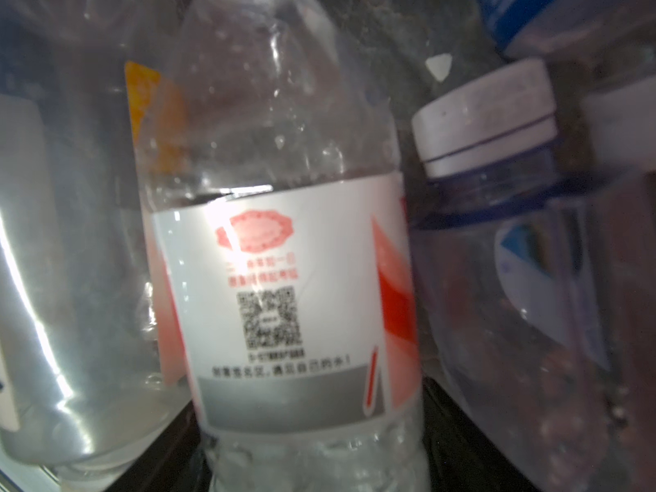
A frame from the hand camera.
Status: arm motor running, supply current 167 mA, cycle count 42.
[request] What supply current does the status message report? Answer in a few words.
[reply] 167 mA
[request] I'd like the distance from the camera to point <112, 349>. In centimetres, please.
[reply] 7.1 cm
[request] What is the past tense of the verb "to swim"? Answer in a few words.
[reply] Swam
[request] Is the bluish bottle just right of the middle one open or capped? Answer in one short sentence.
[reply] It is capped.
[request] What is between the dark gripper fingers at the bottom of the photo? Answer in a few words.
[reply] A clear plastic bottle with a white label
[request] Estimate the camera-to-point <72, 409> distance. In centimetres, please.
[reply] 6.8 cm
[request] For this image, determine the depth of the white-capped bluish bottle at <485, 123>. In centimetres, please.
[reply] 6.9 cm
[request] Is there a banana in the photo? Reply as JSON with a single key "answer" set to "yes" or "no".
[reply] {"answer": "no"}
